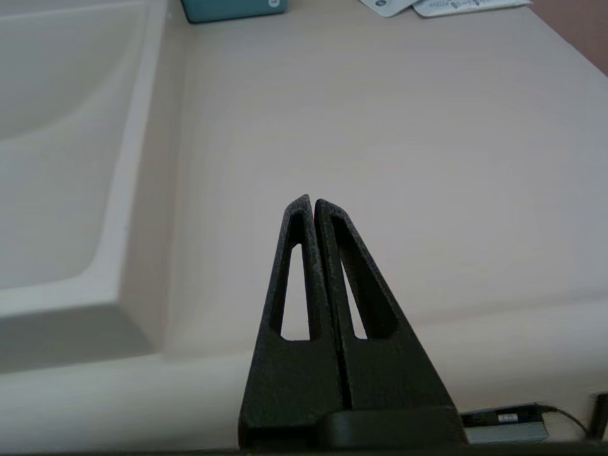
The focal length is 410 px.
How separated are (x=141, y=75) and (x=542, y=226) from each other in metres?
0.30

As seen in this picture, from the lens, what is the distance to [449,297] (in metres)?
0.25

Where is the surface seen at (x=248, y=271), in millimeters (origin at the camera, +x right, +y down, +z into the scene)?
(-37, 29, 270)

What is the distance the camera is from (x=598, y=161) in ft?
1.03

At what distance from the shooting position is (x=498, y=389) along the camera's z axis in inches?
8.64

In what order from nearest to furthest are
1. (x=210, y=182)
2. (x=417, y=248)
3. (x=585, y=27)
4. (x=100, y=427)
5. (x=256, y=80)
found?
(x=100, y=427) → (x=417, y=248) → (x=210, y=182) → (x=256, y=80) → (x=585, y=27)

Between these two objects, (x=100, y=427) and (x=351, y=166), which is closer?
(x=100, y=427)

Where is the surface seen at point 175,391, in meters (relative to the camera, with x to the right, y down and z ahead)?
(-0.069, 0.087, 0.214)

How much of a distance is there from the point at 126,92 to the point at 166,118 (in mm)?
126

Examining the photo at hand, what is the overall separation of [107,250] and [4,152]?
32.7 cm

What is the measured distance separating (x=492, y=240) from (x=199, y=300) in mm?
196

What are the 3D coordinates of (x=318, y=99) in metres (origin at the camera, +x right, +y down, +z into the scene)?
(0.013, -0.120, 0.383)

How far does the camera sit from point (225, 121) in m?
0.37

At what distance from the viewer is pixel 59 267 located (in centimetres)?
31.2

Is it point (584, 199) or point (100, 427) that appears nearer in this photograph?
point (100, 427)

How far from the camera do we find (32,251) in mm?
327

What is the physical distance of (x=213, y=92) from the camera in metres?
0.40

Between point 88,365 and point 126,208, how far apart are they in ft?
0.30

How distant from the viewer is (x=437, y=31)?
1.461ft

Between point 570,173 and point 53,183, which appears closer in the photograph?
point 570,173

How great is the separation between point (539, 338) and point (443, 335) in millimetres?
52

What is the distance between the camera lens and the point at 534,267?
262 mm

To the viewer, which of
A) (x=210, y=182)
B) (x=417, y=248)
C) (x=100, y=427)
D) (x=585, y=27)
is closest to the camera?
(x=100, y=427)
